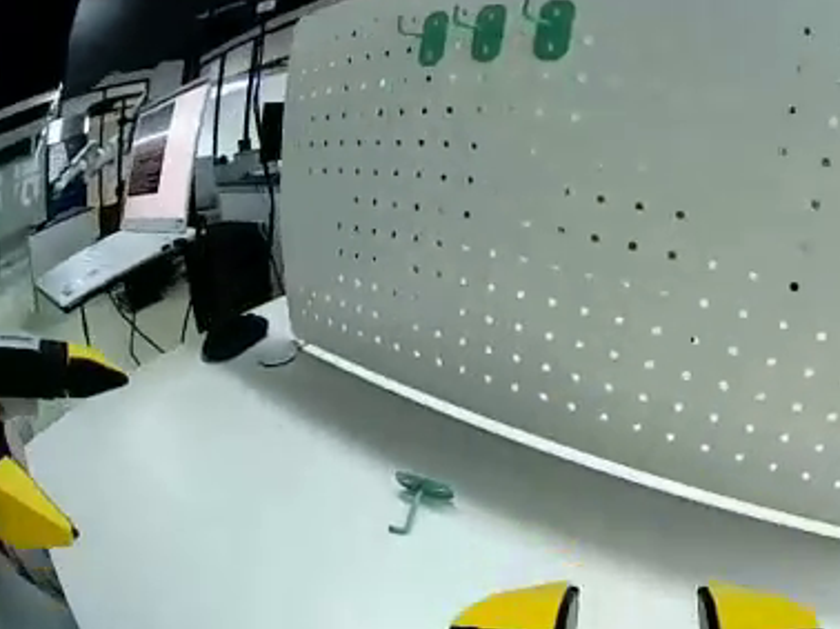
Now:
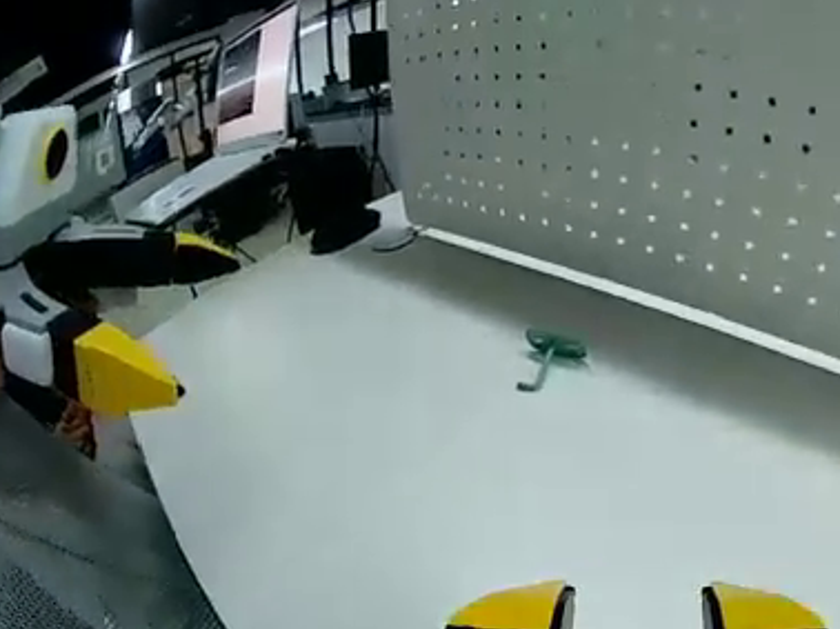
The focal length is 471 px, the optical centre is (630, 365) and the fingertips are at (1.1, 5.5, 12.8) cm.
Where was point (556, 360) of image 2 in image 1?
[425, 501]
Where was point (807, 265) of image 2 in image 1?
[673, 373]
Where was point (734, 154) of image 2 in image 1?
[605, 264]
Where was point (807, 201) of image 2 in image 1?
[677, 308]
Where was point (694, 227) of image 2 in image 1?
[559, 336]
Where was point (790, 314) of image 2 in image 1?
[655, 423]
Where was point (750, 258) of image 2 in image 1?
[615, 369]
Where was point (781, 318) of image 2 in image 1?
[648, 427]
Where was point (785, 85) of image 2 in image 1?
[660, 191]
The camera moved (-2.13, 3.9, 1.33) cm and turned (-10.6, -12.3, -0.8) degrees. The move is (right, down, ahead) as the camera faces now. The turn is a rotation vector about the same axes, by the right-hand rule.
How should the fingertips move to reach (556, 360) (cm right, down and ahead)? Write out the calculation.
Same point in image 1: (425, 501)
Lens distortion: too large to triangulate
Estimated depth ≈ 32.4 cm
Right of the camera = (x − centre x) × depth / focal length = (556 − 630) × 32.4 / 471 = -5.1 cm
Down from the camera = (y − centre y) × depth / focal length = (360 − 365) × 32.4 / 471 = -0.3 cm
Offset = (right, down, depth) − fingertips = (-5.1, -0.3, 32.4) − (1.1, 5.5, 12.8) = (-6.2, -5.8, 19.6) cm
Between the fingers? no
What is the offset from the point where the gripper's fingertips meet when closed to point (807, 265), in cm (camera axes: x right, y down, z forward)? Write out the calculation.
Same point in image 1: (673, 373)
Lens distortion: too large to triangulate
Estimated depth ≈ 30.0 cm
Right of the camera ≈ 12.1 cm
Down from the camera ≈ -6.8 cm
Offset = (right, down, depth) − fingertips = (12.1, -6.8, 30.0) − (1.1, 5.5, 12.8) = (11.0, -12.3, 17.2) cm
Between the fingers? no
